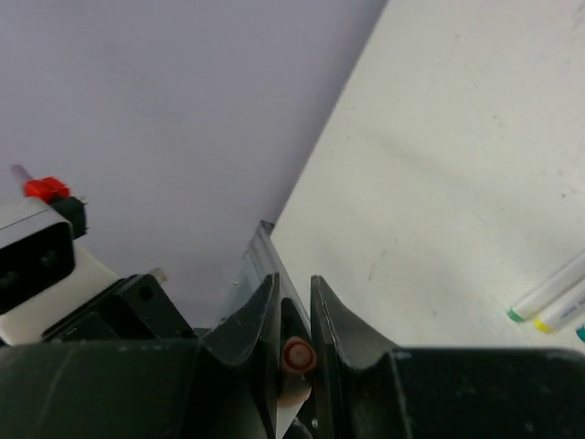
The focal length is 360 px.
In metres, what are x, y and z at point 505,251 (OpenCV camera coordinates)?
(0.168, 0.021, 0.291)

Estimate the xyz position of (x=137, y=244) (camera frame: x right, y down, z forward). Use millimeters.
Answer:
(-289, 35, 638)

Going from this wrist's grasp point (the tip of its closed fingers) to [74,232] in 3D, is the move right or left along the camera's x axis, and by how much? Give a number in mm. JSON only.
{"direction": "left", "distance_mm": 115}

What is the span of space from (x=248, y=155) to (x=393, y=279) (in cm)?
34.5

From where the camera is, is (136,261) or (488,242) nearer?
(488,242)

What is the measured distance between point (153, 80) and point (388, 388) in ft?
1.860

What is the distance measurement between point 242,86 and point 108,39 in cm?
18.7

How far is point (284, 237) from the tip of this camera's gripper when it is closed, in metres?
0.477

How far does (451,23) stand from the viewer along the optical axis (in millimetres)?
401

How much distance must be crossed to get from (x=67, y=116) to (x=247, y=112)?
10.07 inches

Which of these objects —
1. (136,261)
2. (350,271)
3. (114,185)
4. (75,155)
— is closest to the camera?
(350,271)

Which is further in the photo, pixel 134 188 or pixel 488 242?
pixel 134 188

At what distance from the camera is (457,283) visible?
32.2cm

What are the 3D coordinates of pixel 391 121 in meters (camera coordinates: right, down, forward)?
(0.115, -0.131, 0.451)

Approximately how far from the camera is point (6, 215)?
0.159 meters

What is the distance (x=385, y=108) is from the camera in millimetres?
468

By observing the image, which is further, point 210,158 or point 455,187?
point 210,158

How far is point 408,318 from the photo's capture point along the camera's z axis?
0.360m

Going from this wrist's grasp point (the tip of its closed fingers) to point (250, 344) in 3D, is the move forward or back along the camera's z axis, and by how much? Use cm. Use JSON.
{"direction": "back", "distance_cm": 7.0}

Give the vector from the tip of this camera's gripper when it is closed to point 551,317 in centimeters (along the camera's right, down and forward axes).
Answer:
(17.4, 4.5, 9.4)

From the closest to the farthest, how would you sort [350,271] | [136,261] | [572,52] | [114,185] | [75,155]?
[572,52] → [350,271] → [75,155] → [114,185] → [136,261]

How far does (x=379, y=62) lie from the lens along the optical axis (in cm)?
50.1

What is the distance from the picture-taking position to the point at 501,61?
334mm

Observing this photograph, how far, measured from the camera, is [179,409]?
0.031m

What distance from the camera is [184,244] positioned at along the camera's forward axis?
669mm

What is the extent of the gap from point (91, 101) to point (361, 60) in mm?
395

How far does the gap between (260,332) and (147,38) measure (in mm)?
521
